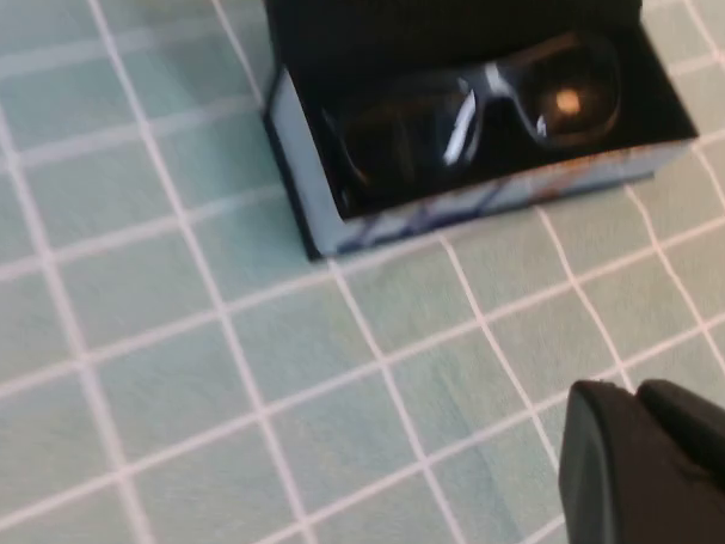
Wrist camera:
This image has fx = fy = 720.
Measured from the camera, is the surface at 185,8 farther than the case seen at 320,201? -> Yes
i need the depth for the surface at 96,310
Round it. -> 0.25 m
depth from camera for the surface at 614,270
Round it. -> 0.31 m
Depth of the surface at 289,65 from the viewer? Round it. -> 0.26 m
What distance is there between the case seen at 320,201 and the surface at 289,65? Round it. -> 0.05 m
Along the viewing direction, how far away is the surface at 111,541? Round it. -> 0.23 m
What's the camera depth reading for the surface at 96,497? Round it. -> 0.23 m
